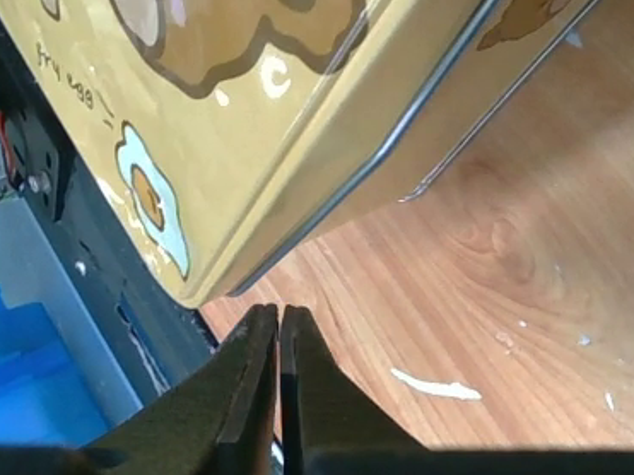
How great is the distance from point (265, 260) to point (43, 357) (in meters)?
0.41

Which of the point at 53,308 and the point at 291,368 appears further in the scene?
the point at 53,308

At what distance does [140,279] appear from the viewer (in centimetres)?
35.7

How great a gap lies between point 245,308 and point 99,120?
5.30 inches

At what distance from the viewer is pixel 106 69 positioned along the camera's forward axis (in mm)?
147

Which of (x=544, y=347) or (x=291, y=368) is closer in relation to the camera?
(x=291, y=368)

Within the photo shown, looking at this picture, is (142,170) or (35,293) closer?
(142,170)

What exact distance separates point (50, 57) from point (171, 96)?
0.199ft

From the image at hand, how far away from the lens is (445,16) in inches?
3.46

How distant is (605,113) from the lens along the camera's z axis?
0.452 feet

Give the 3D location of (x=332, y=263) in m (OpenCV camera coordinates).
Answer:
(0.005, 0.008, 0.227)

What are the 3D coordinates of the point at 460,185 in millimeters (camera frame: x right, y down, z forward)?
(34, -12, 174)

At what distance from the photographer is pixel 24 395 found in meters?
0.49

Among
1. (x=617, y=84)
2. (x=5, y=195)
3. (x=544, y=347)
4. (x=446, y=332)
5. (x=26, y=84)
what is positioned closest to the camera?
(x=617, y=84)

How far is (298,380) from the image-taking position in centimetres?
10.0

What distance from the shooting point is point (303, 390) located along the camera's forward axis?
96mm

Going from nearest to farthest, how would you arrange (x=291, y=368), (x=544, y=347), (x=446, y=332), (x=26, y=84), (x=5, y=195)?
1. (x=291, y=368)
2. (x=544, y=347)
3. (x=446, y=332)
4. (x=26, y=84)
5. (x=5, y=195)

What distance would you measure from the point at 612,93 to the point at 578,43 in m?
0.01

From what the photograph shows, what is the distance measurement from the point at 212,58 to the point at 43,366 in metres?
0.44

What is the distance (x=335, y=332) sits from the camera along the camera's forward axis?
238 millimetres

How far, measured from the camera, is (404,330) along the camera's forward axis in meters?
0.21

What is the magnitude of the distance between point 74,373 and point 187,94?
42.8cm

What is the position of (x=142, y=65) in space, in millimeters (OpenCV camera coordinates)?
(-32, -31, 133)
